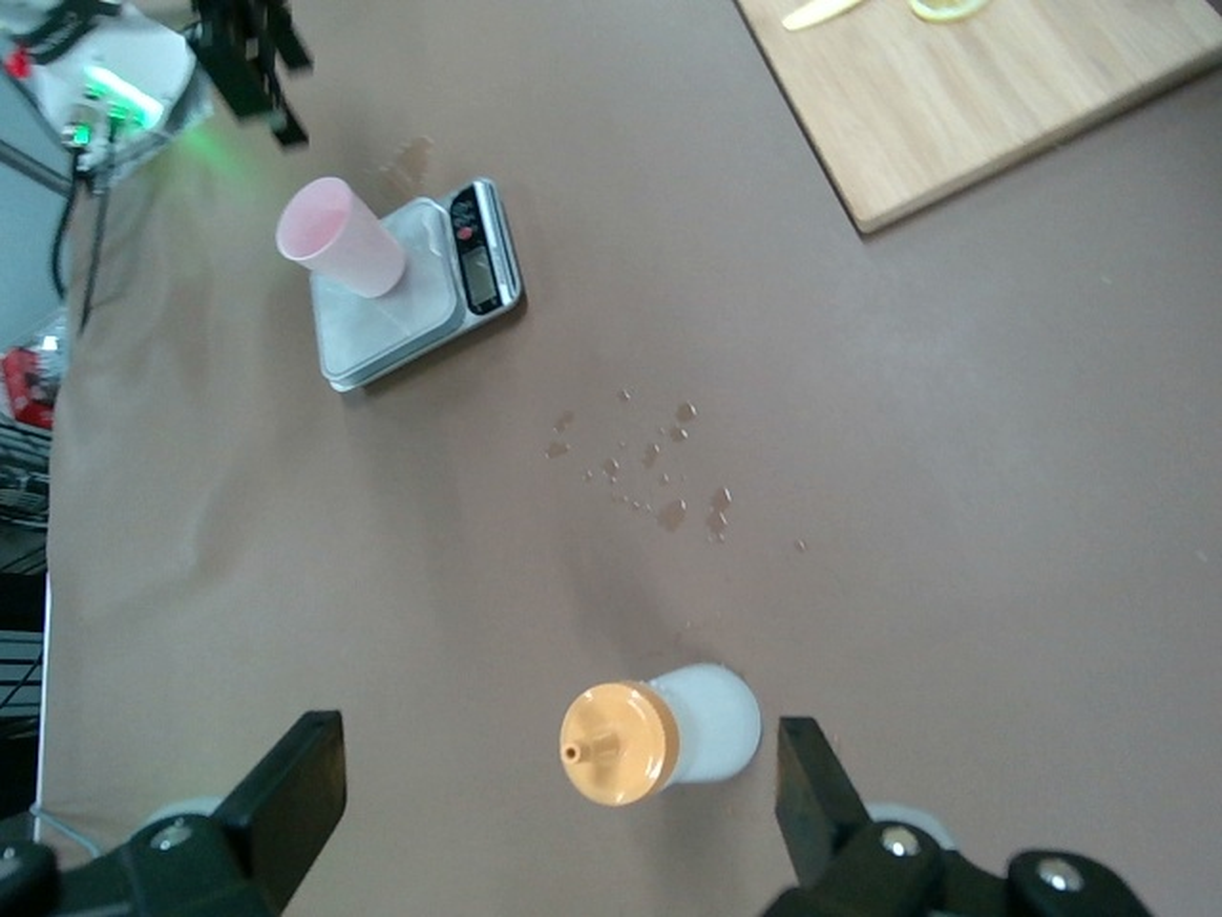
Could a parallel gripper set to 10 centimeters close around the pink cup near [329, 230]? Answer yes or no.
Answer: yes
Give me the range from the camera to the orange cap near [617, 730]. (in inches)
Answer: about 13.1 inches
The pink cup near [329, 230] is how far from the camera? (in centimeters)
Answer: about 59.0 centimeters
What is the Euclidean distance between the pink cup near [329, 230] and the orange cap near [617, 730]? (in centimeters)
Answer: about 46.2 centimeters
